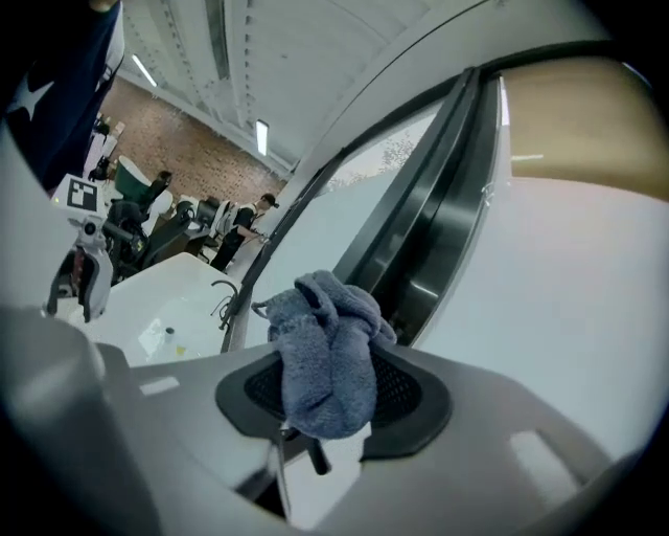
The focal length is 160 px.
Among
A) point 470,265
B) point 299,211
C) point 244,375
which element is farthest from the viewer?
point 299,211

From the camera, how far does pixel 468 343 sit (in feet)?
0.451

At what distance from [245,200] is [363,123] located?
318.8 cm

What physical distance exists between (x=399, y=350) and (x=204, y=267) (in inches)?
75.95

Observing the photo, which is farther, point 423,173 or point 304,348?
point 423,173

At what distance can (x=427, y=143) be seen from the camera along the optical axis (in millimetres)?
313

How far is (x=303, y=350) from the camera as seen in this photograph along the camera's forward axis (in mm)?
77

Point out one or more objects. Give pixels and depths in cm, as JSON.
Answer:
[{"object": "bunched grey-blue cloth", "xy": [325, 351], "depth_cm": 8.1}]

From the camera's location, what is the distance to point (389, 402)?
0.235 ft

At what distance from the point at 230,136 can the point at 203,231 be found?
9.335 feet

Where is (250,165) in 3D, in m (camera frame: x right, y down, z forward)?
(-2.068, -2.383, 3.229)

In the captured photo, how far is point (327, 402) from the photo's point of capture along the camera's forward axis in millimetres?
70

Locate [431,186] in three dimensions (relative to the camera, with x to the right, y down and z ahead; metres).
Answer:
(0.181, -0.144, 0.252)

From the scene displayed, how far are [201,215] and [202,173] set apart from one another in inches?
62.07

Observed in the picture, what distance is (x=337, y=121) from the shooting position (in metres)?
1.532

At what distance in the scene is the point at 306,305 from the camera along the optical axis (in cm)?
9.4

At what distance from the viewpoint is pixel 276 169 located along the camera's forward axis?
134.92 inches

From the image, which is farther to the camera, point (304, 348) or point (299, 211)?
point (299, 211)
